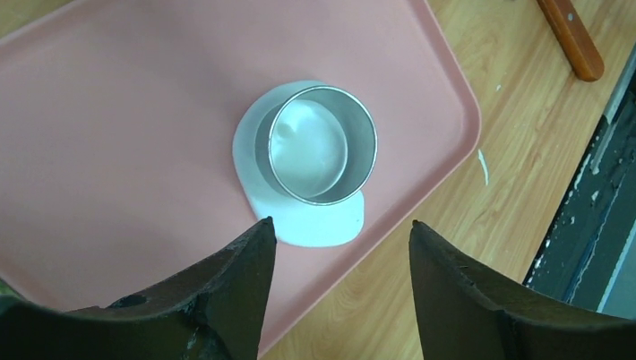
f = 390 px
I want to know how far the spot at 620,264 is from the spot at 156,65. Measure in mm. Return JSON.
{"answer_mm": 506}
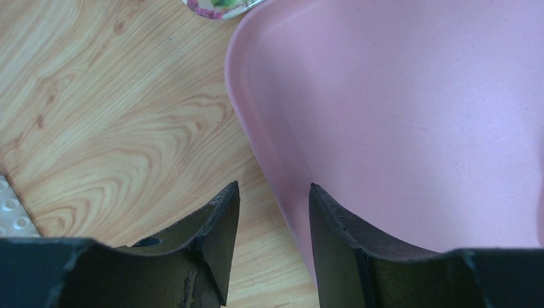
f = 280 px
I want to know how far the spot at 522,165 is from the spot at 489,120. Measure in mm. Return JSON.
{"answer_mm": 25}
